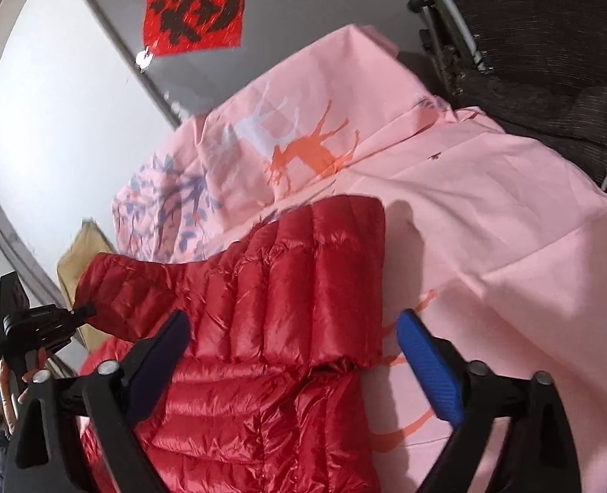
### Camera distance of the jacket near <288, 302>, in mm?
approx. 209 mm

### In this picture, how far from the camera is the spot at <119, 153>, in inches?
approx. 29.4 in

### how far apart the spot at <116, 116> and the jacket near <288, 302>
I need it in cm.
approx. 91.1 cm

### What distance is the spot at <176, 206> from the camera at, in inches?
approx. 25.6 in

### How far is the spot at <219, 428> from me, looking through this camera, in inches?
approx. 7.0 in

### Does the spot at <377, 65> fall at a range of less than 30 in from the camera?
yes

